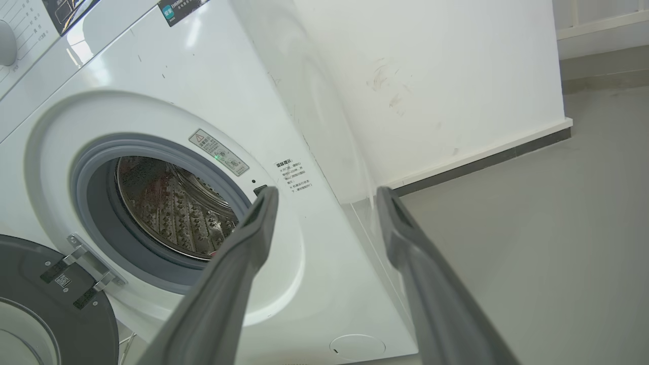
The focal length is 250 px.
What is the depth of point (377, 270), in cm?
41.4
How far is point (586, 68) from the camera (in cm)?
107.1
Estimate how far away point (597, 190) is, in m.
0.640
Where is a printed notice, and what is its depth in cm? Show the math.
Pixel: (201, 138)
Edge pixels: (194, 133), (245, 171)
Size in pixels = sqrt((245 - 194)^2 + (171 - 133)^2) = 64 px
Physical size ≈ 8.3 cm
Distance = focal length * physical size / size in pixels = 250 * 8.3 / 64 = 32.4 cm
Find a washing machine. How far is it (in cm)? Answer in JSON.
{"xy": [172, 110], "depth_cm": 31.5}
